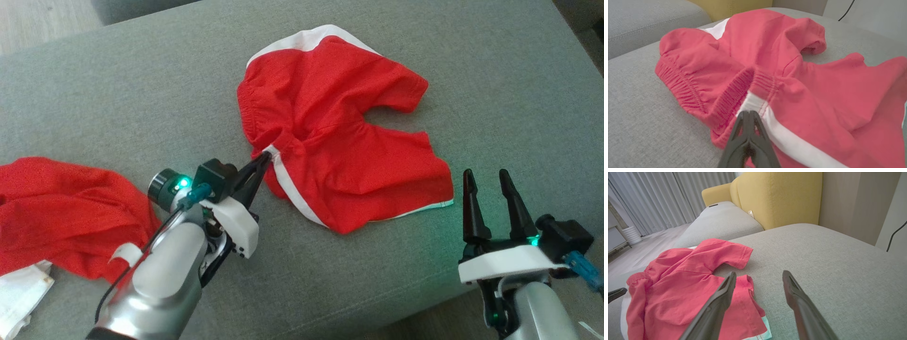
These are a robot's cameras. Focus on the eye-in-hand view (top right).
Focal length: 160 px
Query: Along the viewing direction, how far away is the surface at (829, 2)?
A) 157.9 cm B) 261.8 cm C) 434.2 cm D) 95.2 cm
Result: D
Query: Say which is nearer to the lens: the surface at (684, 102) or the surface at (878, 45).
A) the surface at (684, 102) B) the surface at (878, 45)
Result: A
Query: Give the depth of the stretchy waistband at pixel (682, 88) relative to the camera.
A) 13.2 cm B) 50.0 cm C) 6.8 cm D) 25.7 cm
Result: A
Query: What's the depth of the surface at (702, 147) in this frame?
A) 12.7 cm B) 23.0 cm
Result: A
Query: What's the 3D distance the surface at (679, 96) to the stretchy waistband at pixel (682, 88) in cm?
Result: 0.8 cm
